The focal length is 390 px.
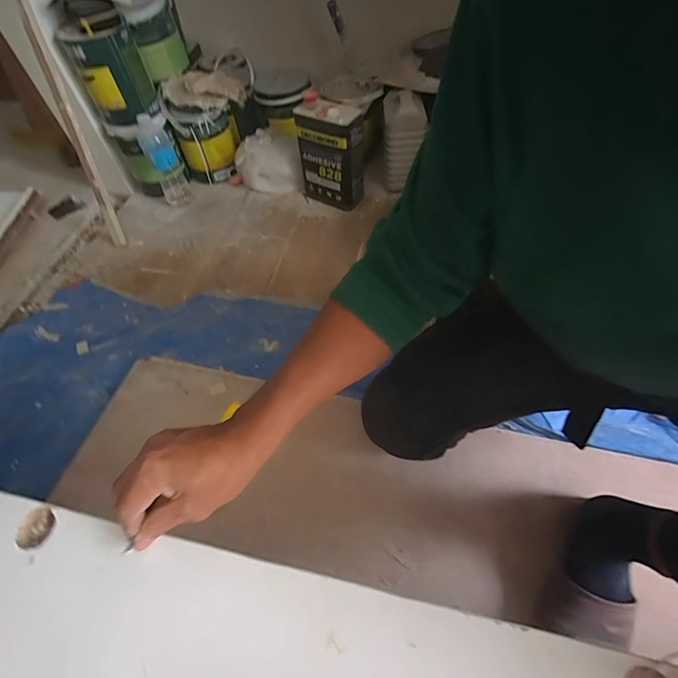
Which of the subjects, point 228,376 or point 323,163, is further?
point 323,163

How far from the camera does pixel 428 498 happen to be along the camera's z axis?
0.658 metres

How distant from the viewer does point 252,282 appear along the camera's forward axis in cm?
95.7

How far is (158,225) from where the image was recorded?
112.9cm

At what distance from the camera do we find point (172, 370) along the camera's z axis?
818 mm

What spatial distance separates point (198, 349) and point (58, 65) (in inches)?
32.26

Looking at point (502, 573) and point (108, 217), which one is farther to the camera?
point (108, 217)

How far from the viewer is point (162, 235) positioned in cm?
110.3

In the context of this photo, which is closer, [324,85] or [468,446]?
[468,446]

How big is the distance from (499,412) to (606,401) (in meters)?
0.127

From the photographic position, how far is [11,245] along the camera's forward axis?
1.087 m

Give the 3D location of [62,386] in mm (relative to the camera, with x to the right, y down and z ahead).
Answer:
(-599, 102, 847)

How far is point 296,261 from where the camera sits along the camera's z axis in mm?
998

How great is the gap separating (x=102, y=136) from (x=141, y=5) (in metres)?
0.341

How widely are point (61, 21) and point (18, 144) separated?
734mm

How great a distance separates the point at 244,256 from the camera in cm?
103.3

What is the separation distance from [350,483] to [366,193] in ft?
2.651

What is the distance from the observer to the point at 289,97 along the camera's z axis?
113.9 centimetres

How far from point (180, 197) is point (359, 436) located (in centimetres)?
90.5

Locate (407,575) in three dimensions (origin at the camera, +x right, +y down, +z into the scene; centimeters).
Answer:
(9.8, 34.2, 56.7)

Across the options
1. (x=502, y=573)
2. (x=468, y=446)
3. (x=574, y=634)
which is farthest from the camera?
(x=468, y=446)

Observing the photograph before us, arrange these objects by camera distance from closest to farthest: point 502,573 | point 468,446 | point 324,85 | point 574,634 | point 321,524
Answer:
point 574,634 → point 502,573 → point 321,524 → point 468,446 → point 324,85

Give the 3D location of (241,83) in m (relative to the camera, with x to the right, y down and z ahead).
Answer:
(-0.280, -0.733, 1.125)
